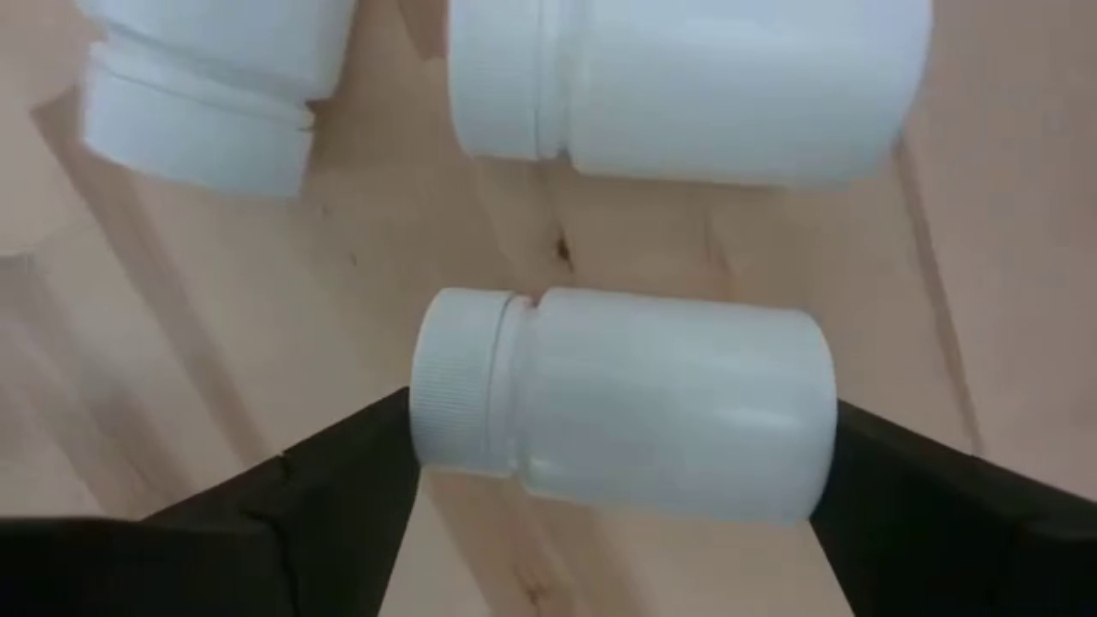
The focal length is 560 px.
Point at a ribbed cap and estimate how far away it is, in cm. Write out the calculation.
Position in the image: (458, 333)
Edges: (454, 468), (465, 290)
Apparent size = √((465 - 454)² + (468 - 290)²) = 178 px
Real size ≈ 3.1 cm
Distance from the camera = focal length × real size / apparent size = 560 × 3.1 / 178 = 9.8 cm
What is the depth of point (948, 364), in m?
0.13
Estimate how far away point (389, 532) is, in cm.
8.8
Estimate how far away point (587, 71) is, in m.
0.08
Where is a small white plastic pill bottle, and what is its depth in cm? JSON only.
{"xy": [208, 71], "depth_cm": 8.8}
